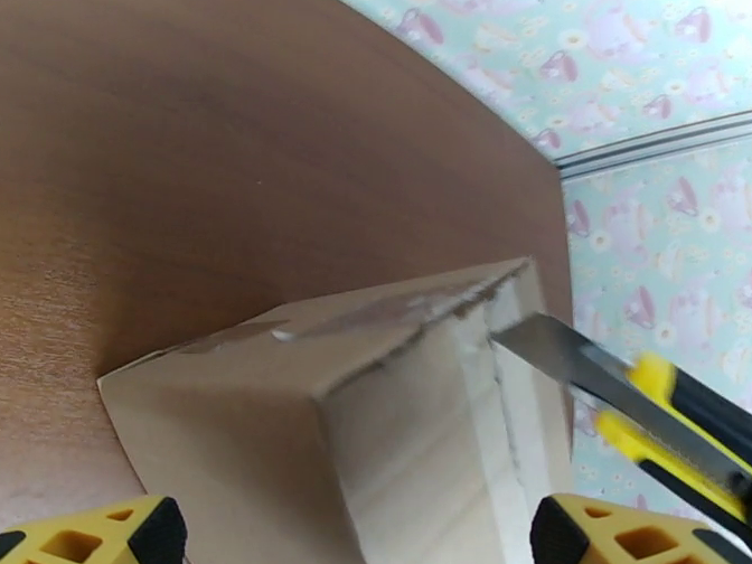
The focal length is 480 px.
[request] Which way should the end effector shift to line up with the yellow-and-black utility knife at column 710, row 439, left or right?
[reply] right
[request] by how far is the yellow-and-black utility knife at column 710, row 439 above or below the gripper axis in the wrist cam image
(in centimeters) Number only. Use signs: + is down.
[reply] -0.3
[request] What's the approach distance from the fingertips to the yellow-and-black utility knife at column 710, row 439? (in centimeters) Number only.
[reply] 0.7
